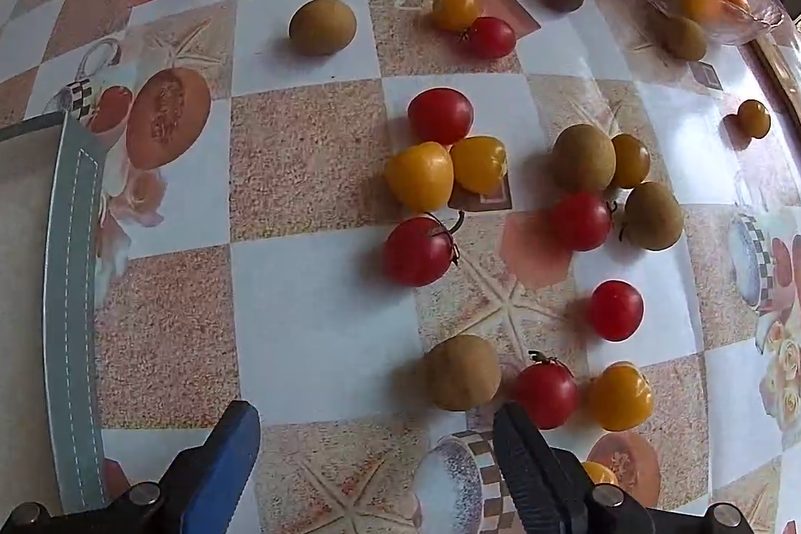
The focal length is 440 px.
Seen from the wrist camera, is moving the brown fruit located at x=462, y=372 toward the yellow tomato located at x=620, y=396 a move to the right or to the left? right
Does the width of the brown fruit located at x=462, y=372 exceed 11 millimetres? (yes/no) yes
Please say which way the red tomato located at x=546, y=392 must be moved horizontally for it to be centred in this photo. left
